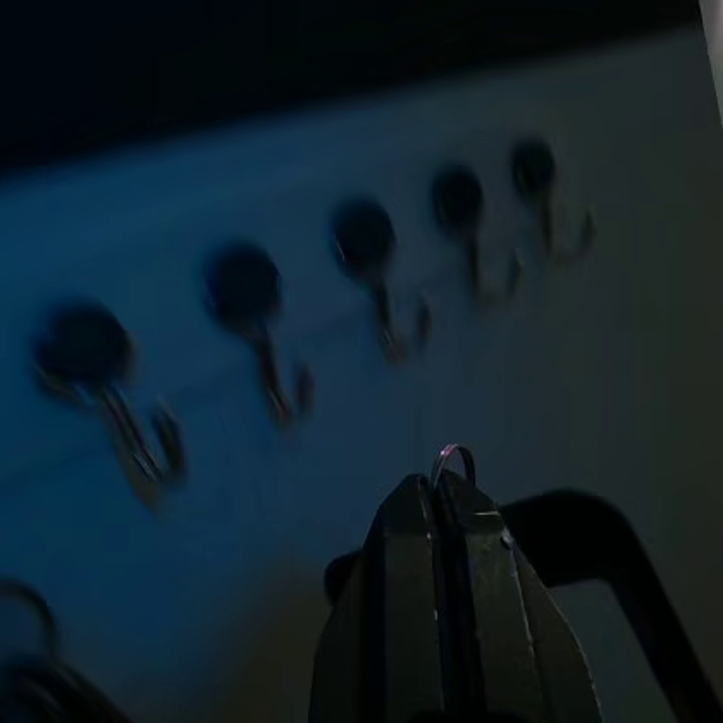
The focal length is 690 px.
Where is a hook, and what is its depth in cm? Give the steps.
Pixel: (85, 352)
Edges: (52, 318), (181, 479)
Size in pixels = sqrt((181 - 52)^2 + (479 - 318)^2) = 206 px
Real size: about 4.3 cm
Depth = focal length * real size / size in pixels = 690 * 4.3 / 206 = 14.4 cm
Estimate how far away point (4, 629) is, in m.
0.129
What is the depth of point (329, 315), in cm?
17.9
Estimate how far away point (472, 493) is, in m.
0.100
